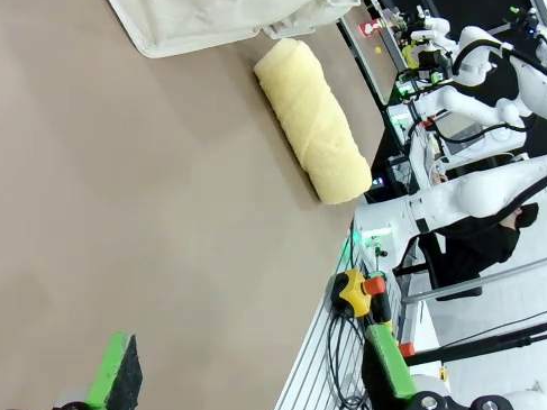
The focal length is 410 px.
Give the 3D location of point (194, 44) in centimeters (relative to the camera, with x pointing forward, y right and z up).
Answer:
(39.3, -7.8, 16.6)

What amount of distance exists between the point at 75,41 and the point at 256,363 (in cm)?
30.8

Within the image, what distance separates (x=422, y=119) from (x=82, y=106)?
2009mm

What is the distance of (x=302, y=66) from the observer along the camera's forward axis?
48.4 centimetres

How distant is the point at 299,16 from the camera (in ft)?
1.910

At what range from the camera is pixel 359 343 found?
2.903 ft

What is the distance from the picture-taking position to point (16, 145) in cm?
21.0

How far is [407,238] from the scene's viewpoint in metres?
1.055

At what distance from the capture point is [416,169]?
211.0 cm

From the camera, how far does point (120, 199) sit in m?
0.270

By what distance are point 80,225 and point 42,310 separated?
6.1 centimetres

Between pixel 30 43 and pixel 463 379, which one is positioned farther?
pixel 463 379

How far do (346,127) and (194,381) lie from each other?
375mm

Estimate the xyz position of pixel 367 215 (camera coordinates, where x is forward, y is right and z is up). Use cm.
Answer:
(108.2, 25.5, -2.6)

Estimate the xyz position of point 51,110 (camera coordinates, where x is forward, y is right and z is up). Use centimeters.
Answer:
(23.9, -14.6, 6.5)

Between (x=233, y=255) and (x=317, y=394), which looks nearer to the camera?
(x=233, y=255)

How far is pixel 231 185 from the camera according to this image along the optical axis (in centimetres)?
39.0

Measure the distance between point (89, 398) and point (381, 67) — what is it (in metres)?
2.330

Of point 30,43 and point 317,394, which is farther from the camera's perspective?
point 317,394

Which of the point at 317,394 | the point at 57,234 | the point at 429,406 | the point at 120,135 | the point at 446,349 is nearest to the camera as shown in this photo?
the point at 429,406

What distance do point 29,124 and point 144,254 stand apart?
0.119 metres

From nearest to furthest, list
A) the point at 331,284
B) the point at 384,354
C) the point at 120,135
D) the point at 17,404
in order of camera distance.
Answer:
the point at 384,354, the point at 17,404, the point at 120,135, the point at 331,284

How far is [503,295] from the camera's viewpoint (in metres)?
2.670
